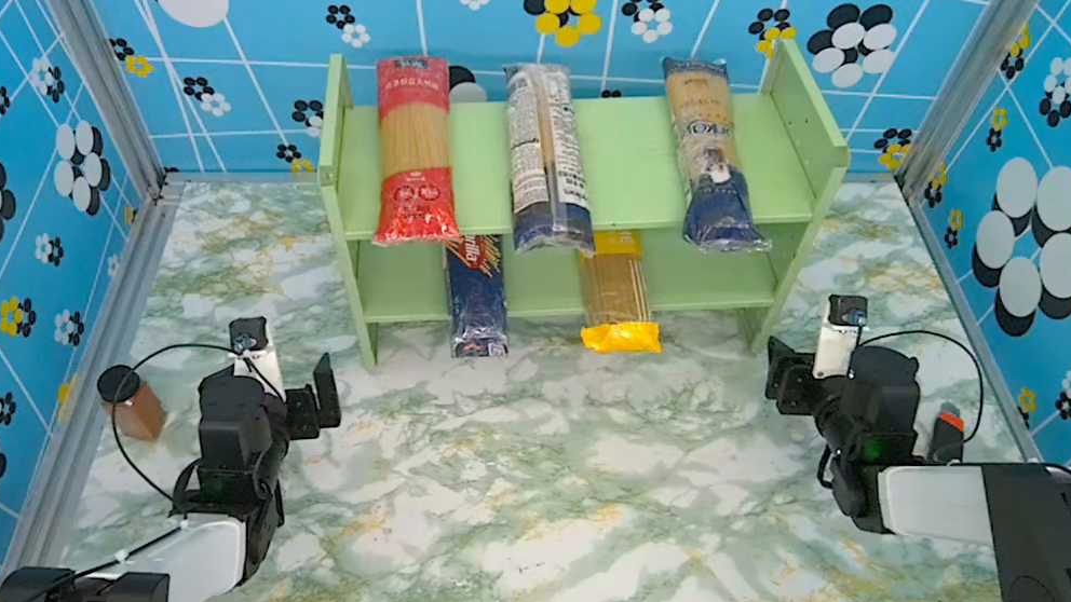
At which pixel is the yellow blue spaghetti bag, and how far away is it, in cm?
(719, 214), 76.2 cm
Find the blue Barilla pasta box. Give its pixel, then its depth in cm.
(477, 299), 87.5 cm
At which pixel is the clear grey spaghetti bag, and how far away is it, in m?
(550, 196), 0.786 m
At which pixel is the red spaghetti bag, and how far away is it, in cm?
(416, 191), 77.9 cm
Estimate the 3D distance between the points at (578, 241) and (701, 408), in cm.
34.1
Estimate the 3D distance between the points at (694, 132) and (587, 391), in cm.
34.8
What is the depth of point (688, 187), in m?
0.811
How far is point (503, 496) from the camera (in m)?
0.911
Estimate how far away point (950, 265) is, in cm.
117.2
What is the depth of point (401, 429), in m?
0.967
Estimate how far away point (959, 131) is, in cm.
114.1
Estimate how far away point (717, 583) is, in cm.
84.7
